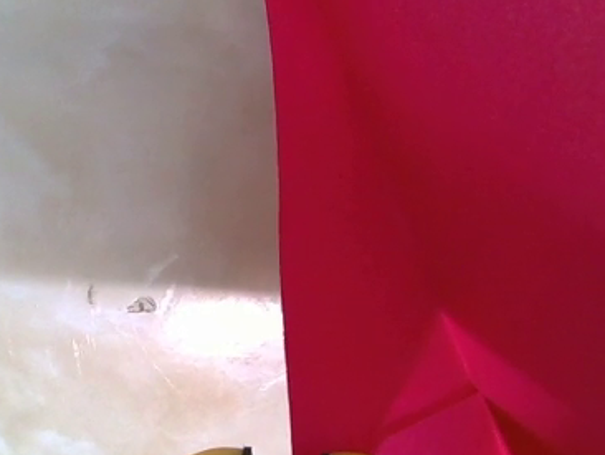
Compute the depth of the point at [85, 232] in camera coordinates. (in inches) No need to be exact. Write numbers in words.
five inches
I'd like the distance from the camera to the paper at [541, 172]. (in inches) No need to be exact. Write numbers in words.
four inches
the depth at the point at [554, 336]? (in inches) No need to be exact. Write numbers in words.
five inches
